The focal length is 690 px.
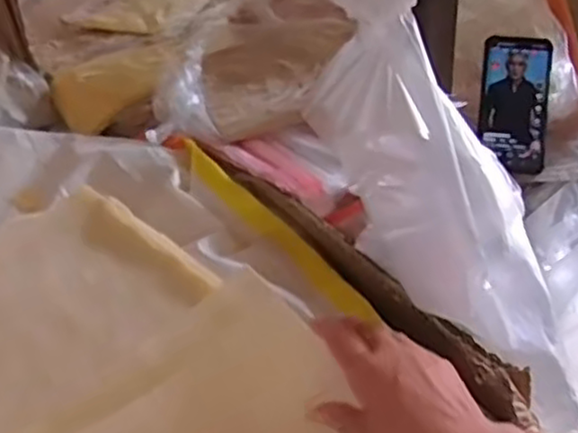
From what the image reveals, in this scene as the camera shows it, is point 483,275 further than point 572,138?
No

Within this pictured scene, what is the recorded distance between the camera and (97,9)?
3.464 ft

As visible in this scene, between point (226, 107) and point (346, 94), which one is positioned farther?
point (226, 107)

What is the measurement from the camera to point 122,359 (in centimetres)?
56.3

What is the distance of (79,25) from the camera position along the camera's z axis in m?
1.024

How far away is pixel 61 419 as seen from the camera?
0.529 m

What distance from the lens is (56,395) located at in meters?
0.548

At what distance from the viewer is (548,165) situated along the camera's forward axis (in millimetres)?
728

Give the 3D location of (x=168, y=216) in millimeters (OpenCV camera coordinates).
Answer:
(-112, -1, 696)

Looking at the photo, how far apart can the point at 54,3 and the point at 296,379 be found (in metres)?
0.811

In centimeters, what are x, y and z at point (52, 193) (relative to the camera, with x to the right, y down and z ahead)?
(-23.4, -2.4, 74.4)

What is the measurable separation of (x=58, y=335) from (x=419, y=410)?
328 millimetres

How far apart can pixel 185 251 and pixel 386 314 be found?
7.56 inches

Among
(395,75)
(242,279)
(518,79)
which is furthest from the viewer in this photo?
(518,79)

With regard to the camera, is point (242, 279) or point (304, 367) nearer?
point (304, 367)

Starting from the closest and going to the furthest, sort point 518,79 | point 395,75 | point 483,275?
point 395,75 < point 483,275 < point 518,79

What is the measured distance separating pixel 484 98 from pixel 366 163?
0.352m

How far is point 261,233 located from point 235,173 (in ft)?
0.237

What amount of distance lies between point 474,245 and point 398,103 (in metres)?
0.128

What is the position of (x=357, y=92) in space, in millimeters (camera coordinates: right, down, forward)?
(42, -73, 407)

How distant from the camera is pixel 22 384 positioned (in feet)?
1.844

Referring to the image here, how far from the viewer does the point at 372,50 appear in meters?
0.402

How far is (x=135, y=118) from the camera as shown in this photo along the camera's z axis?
86.3cm
